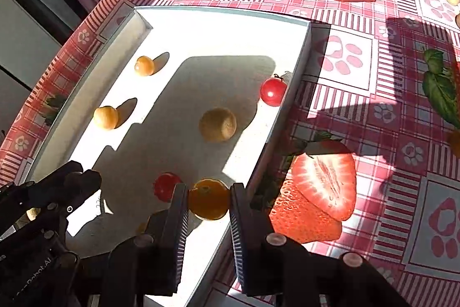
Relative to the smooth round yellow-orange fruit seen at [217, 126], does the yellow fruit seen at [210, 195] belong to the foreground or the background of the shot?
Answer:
the foreground
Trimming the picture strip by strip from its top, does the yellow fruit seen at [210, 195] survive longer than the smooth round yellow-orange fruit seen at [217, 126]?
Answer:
yes
